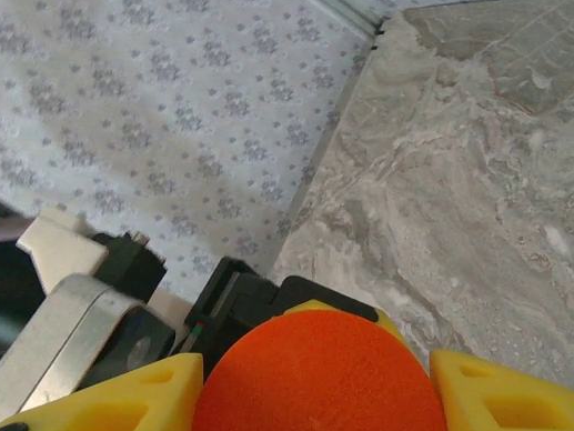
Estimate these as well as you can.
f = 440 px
Tell me how far into the scene the cap seen at x=320, y=393 sits, measured from the camera. In cm, please. Round it.
=> 8
between point x=395, y=419 and point x=509, y=43 which is further from camera
=> point x=509, y=43
Depth estimate for point x=10, y=149, please. In cm, please. Round it.
=> 64
